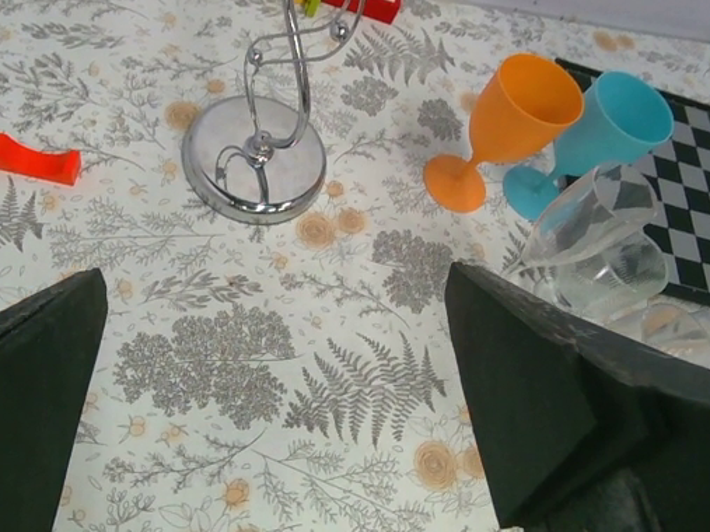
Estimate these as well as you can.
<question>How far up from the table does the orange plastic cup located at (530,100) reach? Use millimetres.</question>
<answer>166</answer>
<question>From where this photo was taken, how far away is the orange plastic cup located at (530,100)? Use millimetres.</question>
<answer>575</answer>
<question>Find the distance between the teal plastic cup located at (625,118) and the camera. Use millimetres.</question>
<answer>588</answer>
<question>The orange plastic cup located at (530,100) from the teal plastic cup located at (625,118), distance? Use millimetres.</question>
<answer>102</answer>
